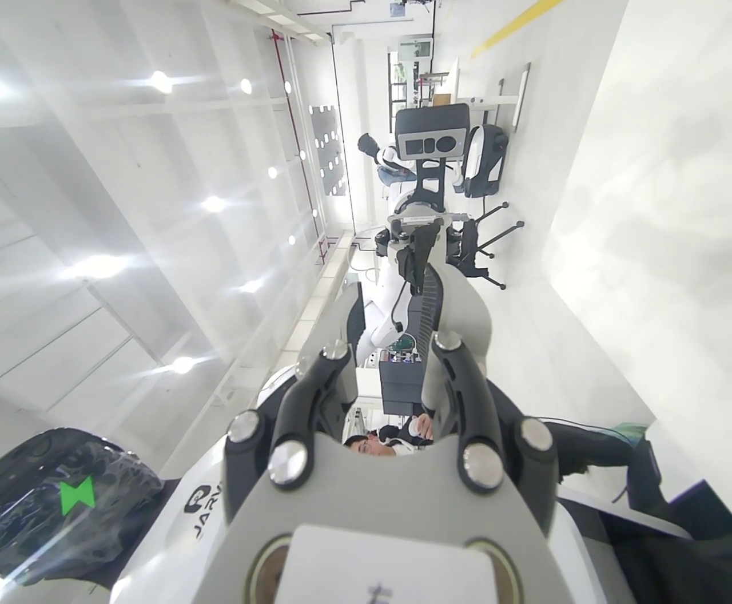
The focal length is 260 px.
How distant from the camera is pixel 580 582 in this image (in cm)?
30.7

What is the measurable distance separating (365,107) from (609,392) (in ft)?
22.198

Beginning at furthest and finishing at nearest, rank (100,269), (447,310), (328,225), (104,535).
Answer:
(328,225) > (100,269) > (104,535) > (447,310)

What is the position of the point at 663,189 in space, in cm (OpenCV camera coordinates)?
(29.1, -9.8, 27.0)

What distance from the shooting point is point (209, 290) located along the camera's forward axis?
13.132 ft

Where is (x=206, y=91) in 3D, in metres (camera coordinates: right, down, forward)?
(-2.821, -2.964, 3.975)

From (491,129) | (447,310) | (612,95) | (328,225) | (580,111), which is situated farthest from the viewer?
(328,225)

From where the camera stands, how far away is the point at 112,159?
9.806 ft

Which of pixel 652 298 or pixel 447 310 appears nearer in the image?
pixel 447 310

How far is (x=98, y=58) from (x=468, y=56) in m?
4.745

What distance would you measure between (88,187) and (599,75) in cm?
471.5

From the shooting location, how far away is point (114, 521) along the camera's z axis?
0.387 m

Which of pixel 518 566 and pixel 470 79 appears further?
pixel 470 79

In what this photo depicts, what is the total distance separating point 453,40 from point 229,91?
158.55 inches

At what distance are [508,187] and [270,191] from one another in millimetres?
4612

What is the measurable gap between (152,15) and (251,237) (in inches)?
119.20

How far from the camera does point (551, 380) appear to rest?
1647 millimetres

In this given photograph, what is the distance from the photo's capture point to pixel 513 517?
2.01 inches

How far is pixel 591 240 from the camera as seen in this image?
1.230ft

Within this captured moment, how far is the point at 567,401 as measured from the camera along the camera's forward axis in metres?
1.490

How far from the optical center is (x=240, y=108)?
451.5 cm

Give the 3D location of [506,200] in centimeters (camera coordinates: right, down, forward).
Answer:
(113.9, -78.3, 243.1)

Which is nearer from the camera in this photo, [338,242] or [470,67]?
[470,67]
